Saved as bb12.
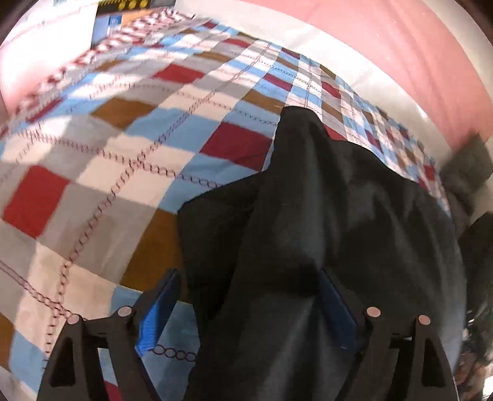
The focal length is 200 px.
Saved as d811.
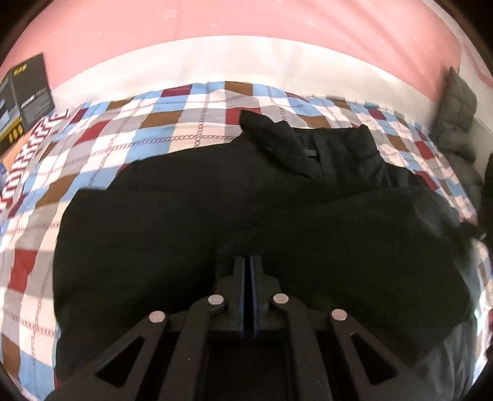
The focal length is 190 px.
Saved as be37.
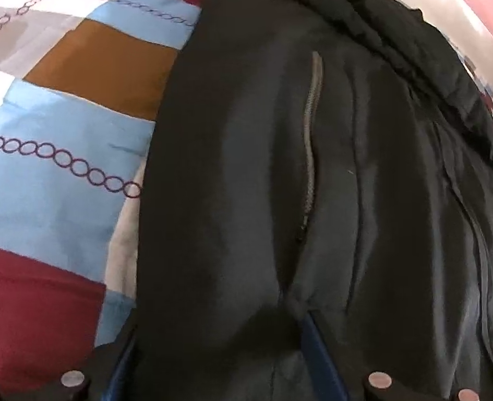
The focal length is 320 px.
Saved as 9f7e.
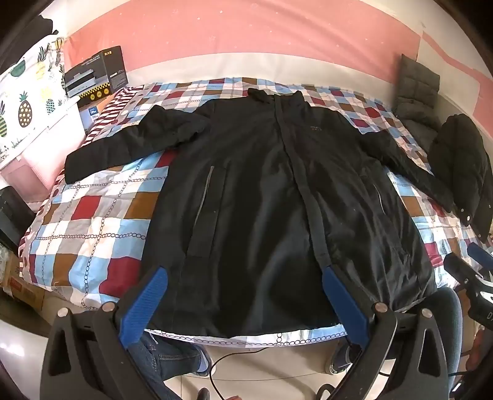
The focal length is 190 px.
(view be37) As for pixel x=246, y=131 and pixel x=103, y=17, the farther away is pixel x=103, y=17.
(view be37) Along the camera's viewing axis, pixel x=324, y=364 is 81 millimeters out.
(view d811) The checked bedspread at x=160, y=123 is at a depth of 294 millimeters.
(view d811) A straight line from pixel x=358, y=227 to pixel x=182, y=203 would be 139 millimeters long.
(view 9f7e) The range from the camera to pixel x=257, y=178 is 322 millimeters.
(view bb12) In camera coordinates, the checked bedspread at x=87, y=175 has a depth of 137 millimeters.
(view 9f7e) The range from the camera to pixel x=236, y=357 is 488 millimeters.
